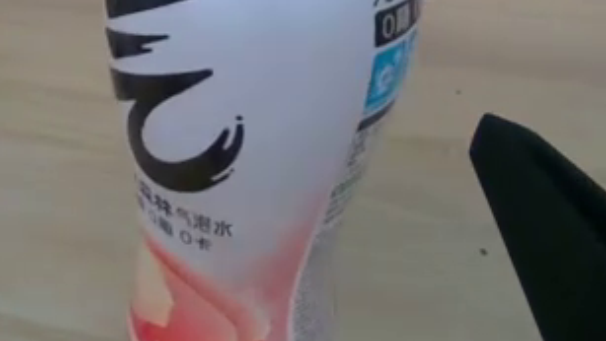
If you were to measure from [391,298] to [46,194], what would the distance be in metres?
0.161

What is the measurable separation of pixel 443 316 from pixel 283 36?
191 mm

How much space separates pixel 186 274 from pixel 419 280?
5.95 inches

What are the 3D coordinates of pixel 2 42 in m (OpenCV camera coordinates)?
(-0.191, -0.083, 0.390)

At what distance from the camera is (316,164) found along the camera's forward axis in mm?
127

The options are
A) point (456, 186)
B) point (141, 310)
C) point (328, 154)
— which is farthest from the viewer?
point (456, 186)

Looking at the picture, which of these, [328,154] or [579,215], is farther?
[328,154]

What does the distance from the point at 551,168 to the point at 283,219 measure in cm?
5.1

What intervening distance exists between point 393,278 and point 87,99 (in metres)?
0.191

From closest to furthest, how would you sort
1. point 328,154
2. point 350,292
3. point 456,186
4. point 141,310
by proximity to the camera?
1. point 328,154
2. point 141,310
3. point 350,292
4. point 456,186

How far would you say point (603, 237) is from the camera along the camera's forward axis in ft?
0.325

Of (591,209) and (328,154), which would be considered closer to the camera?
(591,209)

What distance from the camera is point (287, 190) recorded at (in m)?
0.130

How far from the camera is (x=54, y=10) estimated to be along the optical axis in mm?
426

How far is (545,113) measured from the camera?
383mm

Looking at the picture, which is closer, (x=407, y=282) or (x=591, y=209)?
(x=591, y=209)

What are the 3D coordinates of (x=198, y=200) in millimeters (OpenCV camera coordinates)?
(-21, 6, 131)

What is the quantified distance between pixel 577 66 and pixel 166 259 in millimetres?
344

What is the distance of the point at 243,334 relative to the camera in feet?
0.544

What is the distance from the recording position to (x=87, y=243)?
0.273 meters

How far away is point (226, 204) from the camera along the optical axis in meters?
0.130

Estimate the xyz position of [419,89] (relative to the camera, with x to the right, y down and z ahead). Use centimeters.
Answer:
(6.4, -4.6, 38.9)

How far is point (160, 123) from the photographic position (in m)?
0.120
